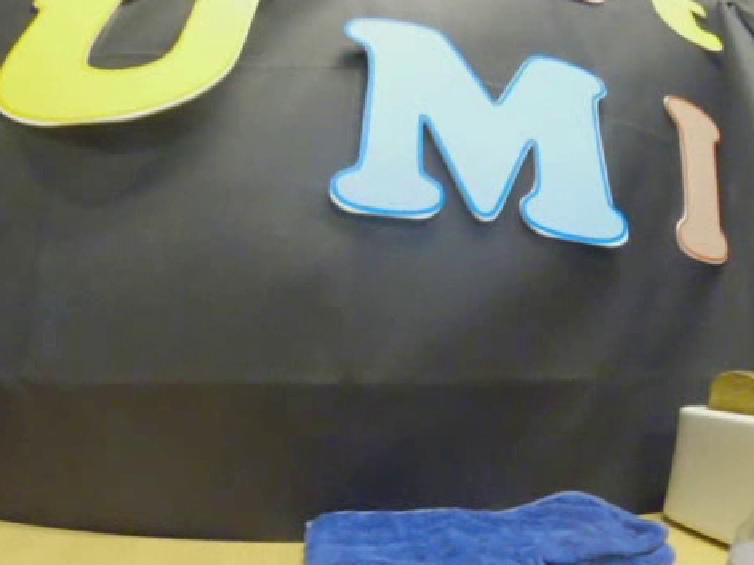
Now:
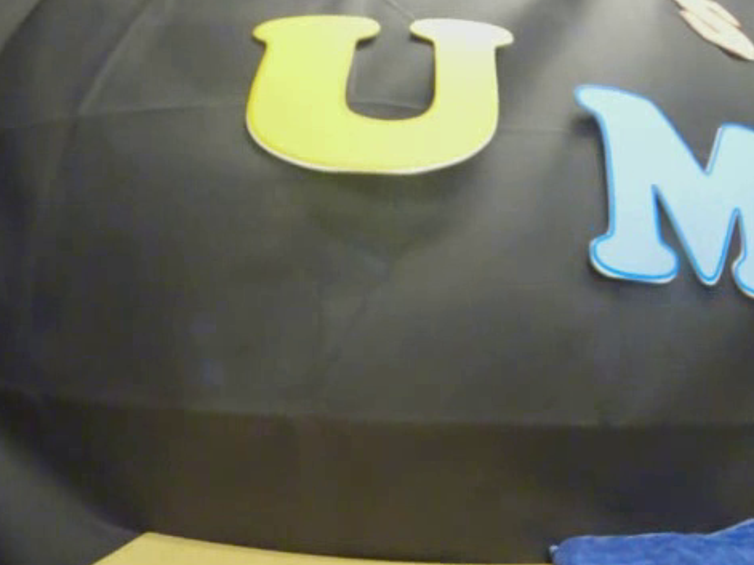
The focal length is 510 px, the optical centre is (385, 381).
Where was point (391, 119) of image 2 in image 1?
[127, 67]
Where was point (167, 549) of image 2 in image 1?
out of view
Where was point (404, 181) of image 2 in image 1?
[130, 129]
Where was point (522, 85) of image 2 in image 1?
[292, 25]
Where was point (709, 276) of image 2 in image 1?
[487, 211]
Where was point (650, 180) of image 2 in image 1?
[420, 109]
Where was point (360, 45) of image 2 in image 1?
[127, 1]
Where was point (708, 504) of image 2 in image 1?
[495, 476]
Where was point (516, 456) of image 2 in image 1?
[241, 421]
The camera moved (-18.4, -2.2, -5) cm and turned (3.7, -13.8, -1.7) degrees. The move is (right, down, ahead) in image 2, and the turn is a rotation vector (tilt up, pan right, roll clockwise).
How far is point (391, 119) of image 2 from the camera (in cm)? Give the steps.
In image 1: (127, 67)
Lens distortion: too large to triangulate
Depth by eye ≈ 59.4 cm
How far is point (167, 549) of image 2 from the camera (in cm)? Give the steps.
In image 1: out of view, so can't triangulate
Depth by eye ≈ 56.5 cm
